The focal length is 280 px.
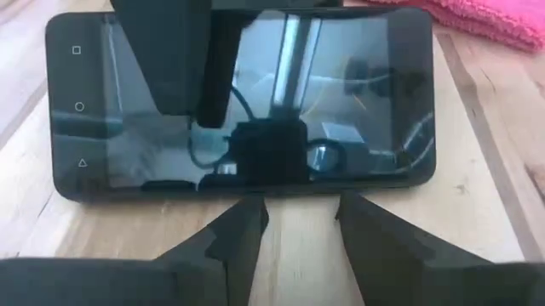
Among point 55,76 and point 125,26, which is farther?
point 55,76

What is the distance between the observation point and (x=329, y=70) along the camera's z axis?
0.352 ft

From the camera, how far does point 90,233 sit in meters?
0.107

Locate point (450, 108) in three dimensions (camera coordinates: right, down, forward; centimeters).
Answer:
(9.4, -2.4, 14.5)

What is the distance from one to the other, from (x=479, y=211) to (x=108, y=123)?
153 millimetres

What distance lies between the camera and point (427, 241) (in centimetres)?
6.6

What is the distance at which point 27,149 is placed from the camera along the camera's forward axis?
129mm

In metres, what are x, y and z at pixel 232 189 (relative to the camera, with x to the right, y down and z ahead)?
(-0.016, 0.014, 0.108)

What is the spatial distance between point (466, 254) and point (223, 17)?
10.3cm

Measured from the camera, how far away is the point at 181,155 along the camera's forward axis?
0.347ft

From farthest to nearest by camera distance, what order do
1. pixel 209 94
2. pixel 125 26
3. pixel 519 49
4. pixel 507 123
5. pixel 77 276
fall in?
pixel 519 49 → pixel 507 123 → pixel 209 94 → pixel 125 26 → pixel 77 276

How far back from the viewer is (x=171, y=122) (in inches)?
4.14

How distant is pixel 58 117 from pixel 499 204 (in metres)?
0.181

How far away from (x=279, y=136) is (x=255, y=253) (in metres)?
0.044

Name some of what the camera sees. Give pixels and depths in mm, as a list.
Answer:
- black smartphone (247, 101): 104 mm

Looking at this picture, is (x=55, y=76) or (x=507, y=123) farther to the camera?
(x=507, y=123)

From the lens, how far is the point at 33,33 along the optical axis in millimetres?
180

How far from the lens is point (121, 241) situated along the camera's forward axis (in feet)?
0.347
